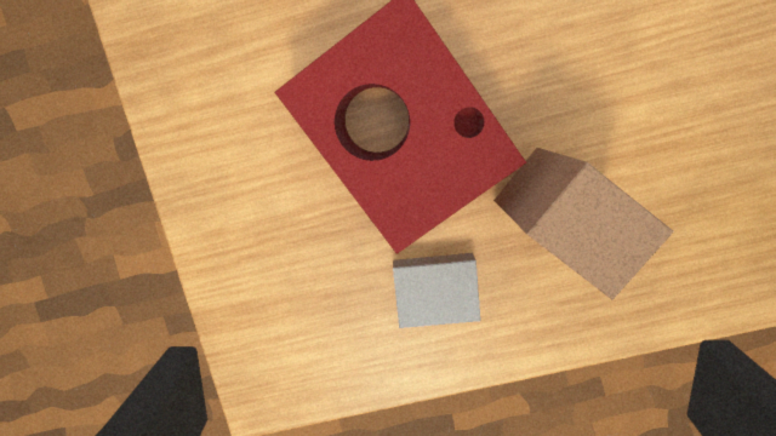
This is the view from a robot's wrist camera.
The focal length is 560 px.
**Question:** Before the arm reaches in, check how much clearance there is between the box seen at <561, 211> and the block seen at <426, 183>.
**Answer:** 0.6 in

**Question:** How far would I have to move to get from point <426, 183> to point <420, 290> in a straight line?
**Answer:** 3.8 in

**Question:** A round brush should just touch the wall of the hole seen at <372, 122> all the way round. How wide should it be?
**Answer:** 1.8 in

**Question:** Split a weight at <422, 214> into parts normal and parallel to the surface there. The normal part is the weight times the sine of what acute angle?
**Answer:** 90 degrees

